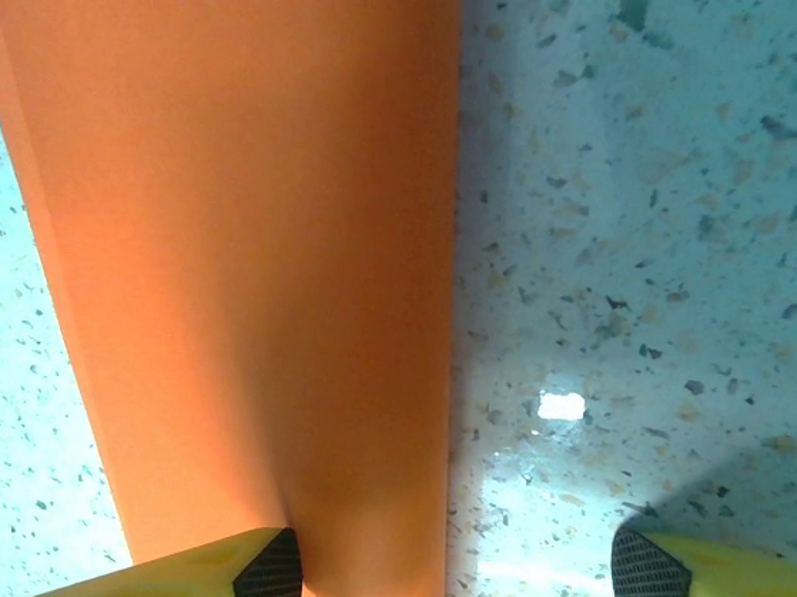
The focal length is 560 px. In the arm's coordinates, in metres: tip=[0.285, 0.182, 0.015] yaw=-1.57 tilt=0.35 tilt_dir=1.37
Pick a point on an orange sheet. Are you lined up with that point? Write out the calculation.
Orange sheet: at (234, 164)
Going straight down, the gripper lands at: (477, 523)
Error right in the picture ≈ -0.036 m
Error up in the picture ≈ 0.061 m
Picture right, in the arm's axes = (cos(yaw), sin(yaw)) = (cos(-1.57), sin(-1.57)) = (0.001, -1.000)
Picture up, in the arm's axes = (-sin(yaw), cos(yaw)) = (1.000, 0.001)
Move = error right * picture right + error up * picture up = -0.036 * (0.001, -1.000) + 0.061 * (1.000, 0.001) = (0.061, 0.036) m
New position = tip + move = (0.285, 0.182) + (0.061, 0.036) = (0.346, 0.218) m
Distance to move = sqrt(0.061^2 + 0.036^2) = 0.071 m
Lined up (within 0.02 m)? 0.071 >= 0.02, so no
